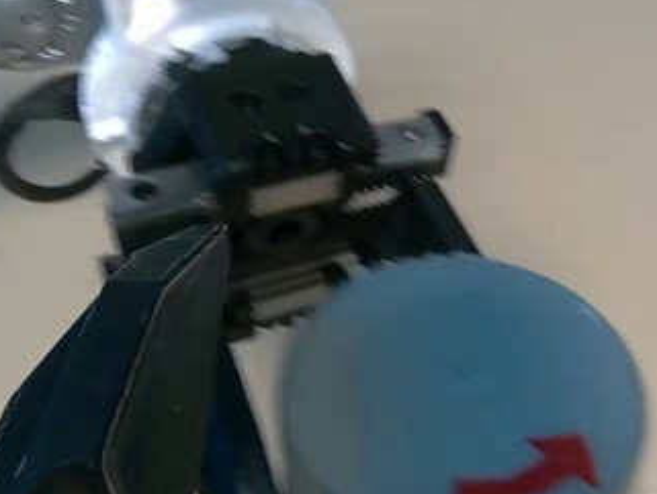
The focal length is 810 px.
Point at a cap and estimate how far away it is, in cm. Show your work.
Position in the image: (463, 398)
Edge pixels: (283, 377), (645, 432)
Size in pixels = √((645 − 283)² + (432 − 377)²) = 366 px
True size ≈ 5.0 cm
Depth = focal length × true size ÷ size in pixels = 810 × 5.0 ÷ 366 = 11.1 cm
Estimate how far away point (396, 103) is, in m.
0.487
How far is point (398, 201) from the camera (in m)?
0.189
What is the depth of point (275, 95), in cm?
17.0
